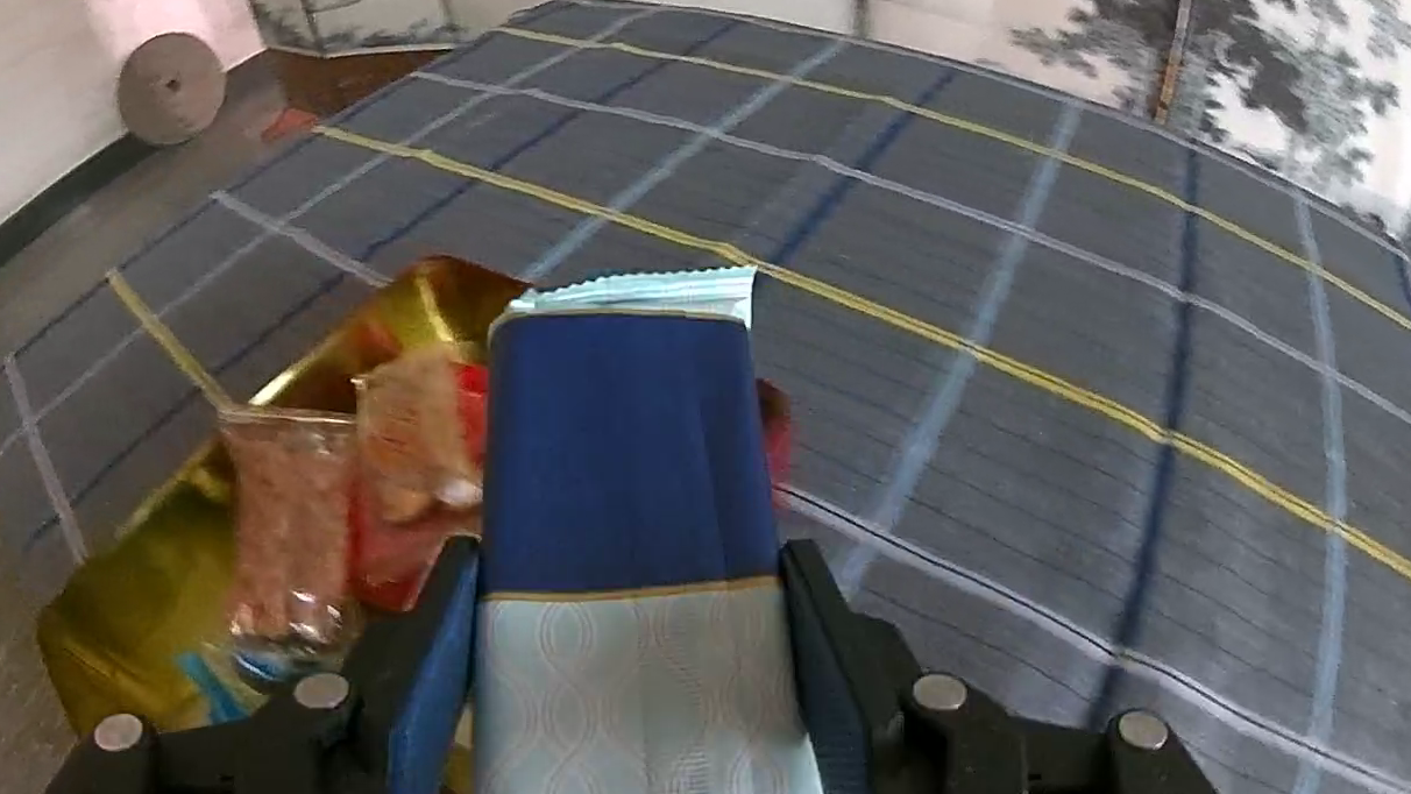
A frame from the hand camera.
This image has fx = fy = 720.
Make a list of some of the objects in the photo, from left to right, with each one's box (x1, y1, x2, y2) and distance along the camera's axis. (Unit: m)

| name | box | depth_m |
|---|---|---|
| gold gift box | [36, 256, 527, 736] | 0.212 |
| round gray disc | [116, 33, 226, 146] | 2.263 |
| clear snack packet | [218, 407, 356, 662] | 0.233 |
| clear snack packet | [356, 346, 485, 610] | 0.253 |
| red snack packet | [756, 380, 793, 487] | 0.219 |

